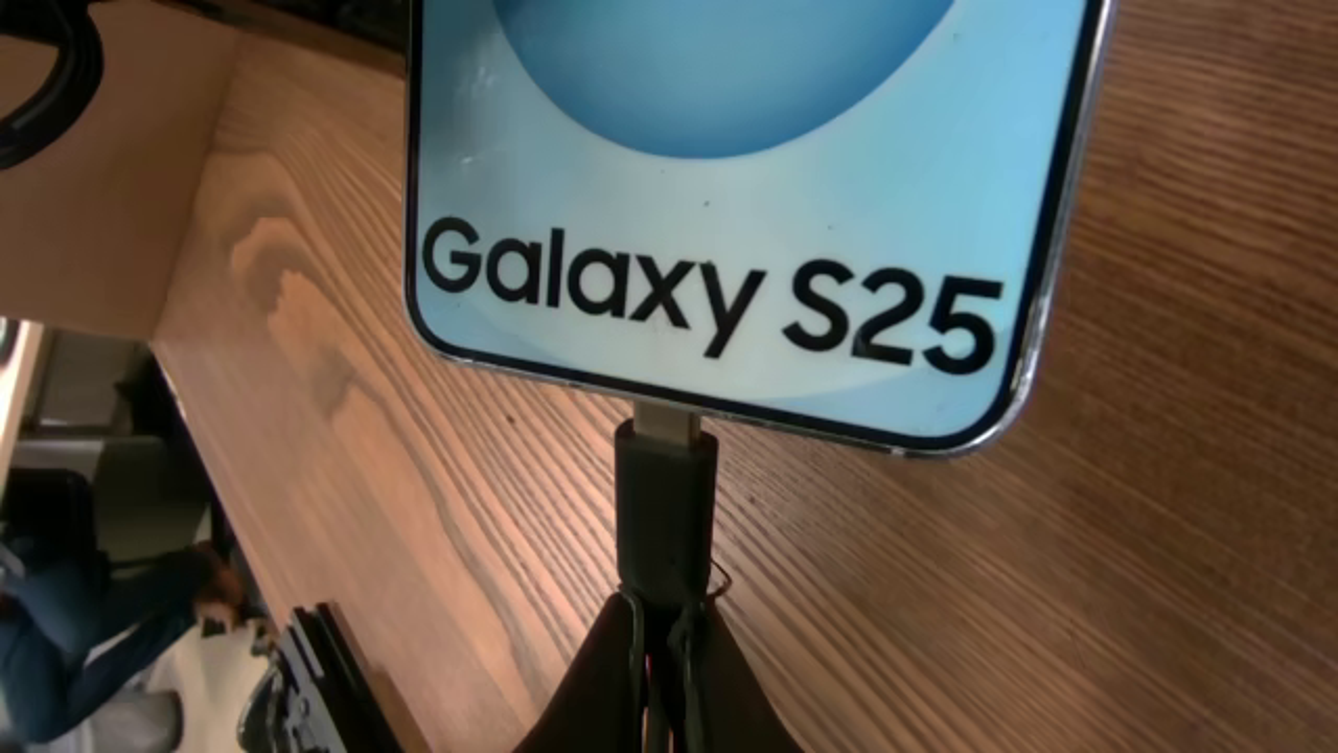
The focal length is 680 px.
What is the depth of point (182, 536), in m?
2.081
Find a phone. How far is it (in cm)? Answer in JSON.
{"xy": [741, 187], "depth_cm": 6.6}
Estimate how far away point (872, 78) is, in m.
0.060
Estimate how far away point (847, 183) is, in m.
0.063
